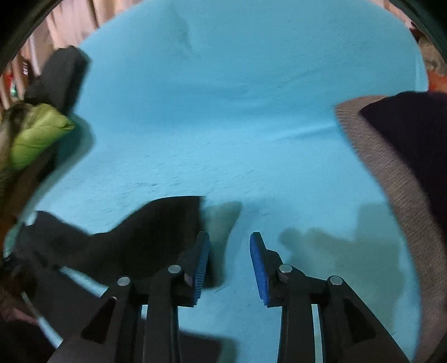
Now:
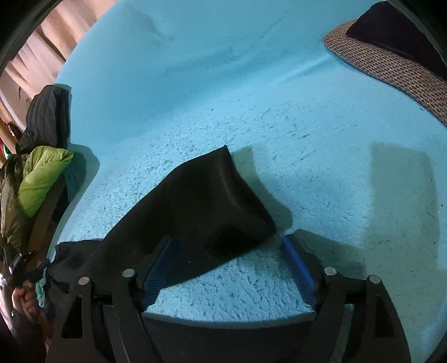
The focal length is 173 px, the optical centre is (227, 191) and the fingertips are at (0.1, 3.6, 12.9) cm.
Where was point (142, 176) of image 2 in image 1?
[131, 188]
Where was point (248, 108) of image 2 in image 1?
[237, 160]
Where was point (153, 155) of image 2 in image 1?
[145, 169]
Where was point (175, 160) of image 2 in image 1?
[162, 188]
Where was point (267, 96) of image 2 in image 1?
[257, 152]
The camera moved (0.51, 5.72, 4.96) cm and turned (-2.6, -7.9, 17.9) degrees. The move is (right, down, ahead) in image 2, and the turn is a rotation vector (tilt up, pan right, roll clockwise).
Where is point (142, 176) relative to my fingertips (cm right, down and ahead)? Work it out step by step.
In image 1: (131, 188)
Lens distortion: too large to triangulate
Depth ≈ 27.3 cm
Right of the camera ≈ -14.8 cm
Down from the camera ≈ -2.6 cm
From the fingertips = (right, down, depth) − fingertips = (-14.8, -2.6, 27.3) − (0.1, 3.6, 12.9) = (-14.9, -6.2, 14.4) cm
Between the fingers? no
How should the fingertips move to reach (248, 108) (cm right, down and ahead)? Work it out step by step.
In image 1: (237, 160)
Lens distortion: too large to triangulate
Depth ≈ 26.0 cm
Right of the camera ≈ 3.4 cm
Down from the camera ≈ -13.8 cm
From the fingertips = (right, down, depth) − fingertips = (3.4, -13.8, 26.0) − (0.1, 3.6, 12.9) = (3.3, -17.4, 13.1) cm
Between the fingers? no
